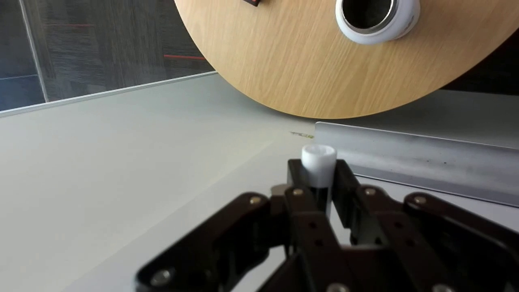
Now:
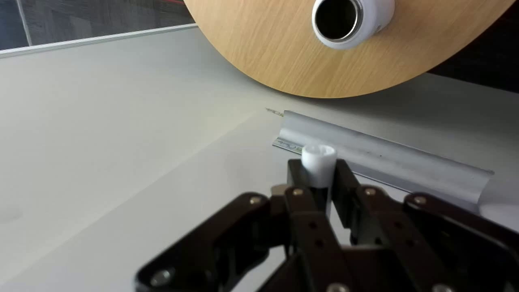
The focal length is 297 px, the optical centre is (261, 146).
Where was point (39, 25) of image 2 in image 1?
[59, 97]
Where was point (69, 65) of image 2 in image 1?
[80, 115]
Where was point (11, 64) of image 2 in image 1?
[21, 120]
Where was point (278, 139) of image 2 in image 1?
hidden
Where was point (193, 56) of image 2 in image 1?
[206, 98]
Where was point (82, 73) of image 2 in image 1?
[91, 121]
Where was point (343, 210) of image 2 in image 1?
on the gripper
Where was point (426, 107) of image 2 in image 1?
[466, 118]
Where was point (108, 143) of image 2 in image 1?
[116, 182]
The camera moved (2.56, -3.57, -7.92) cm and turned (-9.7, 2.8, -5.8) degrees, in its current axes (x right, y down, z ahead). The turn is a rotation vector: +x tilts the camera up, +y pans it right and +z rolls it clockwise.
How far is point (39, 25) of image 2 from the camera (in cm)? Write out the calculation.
Match in image 1: (59, 97)
Lens distortion: small
Corrected for the turn = (59, 97) rotated by (9.7, -2.8, 5.8) degrees = (35, 17)
Parallax in y = 17 − 25 = -8 px, too small to triangulate
Depth ≈ 256.5 cm
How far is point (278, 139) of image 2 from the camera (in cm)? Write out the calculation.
Match in image 1: hidden, so can't triangulate
Depth ≈ 51.3 cm
